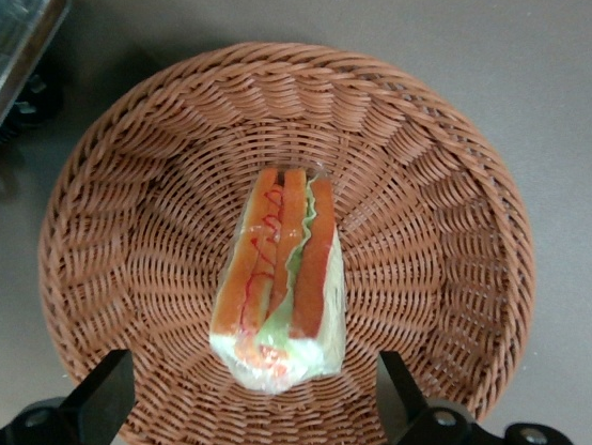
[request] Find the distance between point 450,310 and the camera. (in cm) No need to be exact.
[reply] 28 cm.
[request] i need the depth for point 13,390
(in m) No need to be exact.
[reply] 0.33 m.
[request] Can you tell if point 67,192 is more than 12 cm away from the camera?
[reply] Yep.
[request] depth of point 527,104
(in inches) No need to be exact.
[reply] 10 in.
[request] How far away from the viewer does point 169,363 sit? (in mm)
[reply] 301 mm.
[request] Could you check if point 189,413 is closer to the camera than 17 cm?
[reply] Nope.
